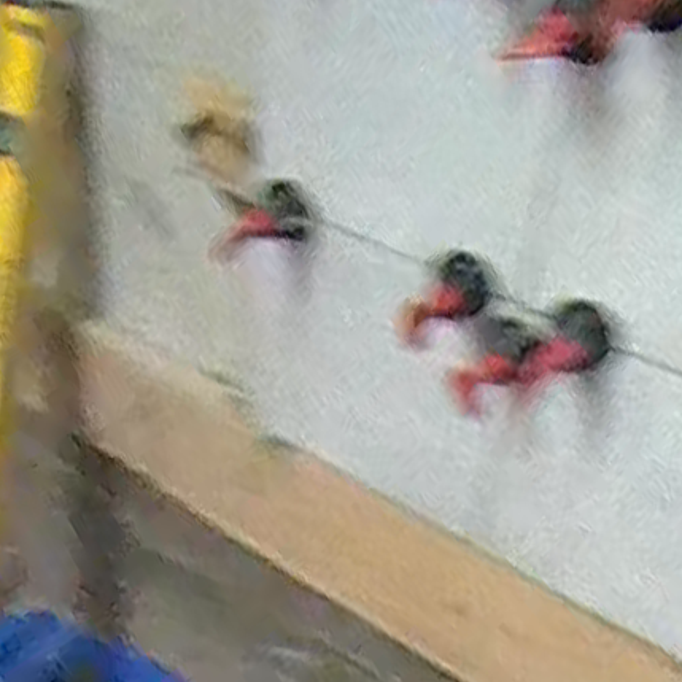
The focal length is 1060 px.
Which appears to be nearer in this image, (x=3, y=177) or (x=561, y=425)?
(x=561, y=425)

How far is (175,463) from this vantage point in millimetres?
703

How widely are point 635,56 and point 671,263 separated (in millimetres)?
84

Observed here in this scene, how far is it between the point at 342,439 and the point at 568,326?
0.573ft

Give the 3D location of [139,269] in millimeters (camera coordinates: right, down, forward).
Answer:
(-124, -44, 648)

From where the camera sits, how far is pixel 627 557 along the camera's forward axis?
0.501 metres

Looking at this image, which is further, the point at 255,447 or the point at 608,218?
the point at 255,447

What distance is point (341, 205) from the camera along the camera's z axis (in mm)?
500

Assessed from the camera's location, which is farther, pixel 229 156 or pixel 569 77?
pixel 229 156

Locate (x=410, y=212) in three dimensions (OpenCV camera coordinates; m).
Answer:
(0.032, -0.059, 0.483)

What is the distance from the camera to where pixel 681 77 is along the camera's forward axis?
37.8cm

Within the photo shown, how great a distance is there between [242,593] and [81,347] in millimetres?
232

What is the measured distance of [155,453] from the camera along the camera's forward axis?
712mm

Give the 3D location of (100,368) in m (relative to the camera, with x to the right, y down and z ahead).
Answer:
(-0.161, 0.018, 0.710)

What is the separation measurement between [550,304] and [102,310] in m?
0.337

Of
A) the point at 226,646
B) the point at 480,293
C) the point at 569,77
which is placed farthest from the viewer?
the point at 226,646

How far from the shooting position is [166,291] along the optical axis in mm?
634

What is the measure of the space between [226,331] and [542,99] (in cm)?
26.7

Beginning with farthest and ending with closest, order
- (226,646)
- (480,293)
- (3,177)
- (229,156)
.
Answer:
1. (226,646)
2. (3,177)
3. (229,156)
4. (480,293)

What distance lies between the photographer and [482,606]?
0.595m

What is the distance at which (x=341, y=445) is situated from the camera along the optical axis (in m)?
0.589

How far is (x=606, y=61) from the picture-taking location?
15.33 inches

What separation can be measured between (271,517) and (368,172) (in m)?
0.270
